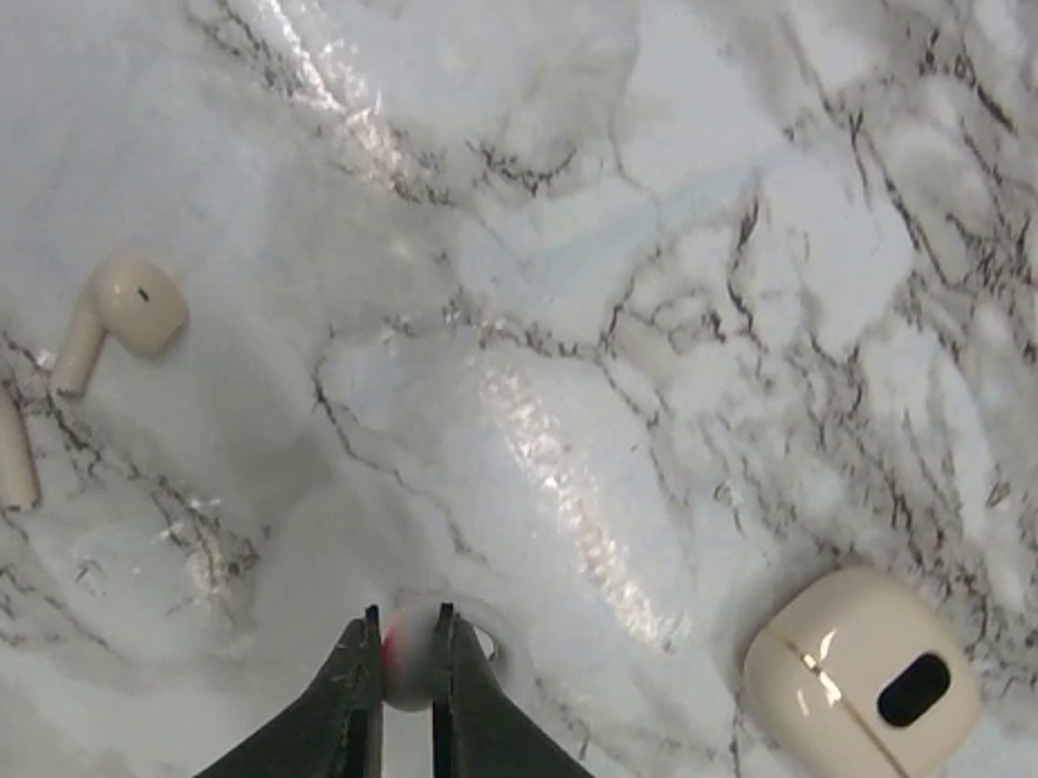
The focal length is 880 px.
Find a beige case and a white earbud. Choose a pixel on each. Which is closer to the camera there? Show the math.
Beige case: pixel (839, 669), depth: about 18.9 cm
White earbud: pixel (126, 299), depth: about 15.9 cm
Comparison: 15.9 < 18.9
Closer to the camera: white earbud
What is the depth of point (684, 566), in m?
0.20
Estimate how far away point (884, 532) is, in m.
0.21
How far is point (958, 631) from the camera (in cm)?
21.7
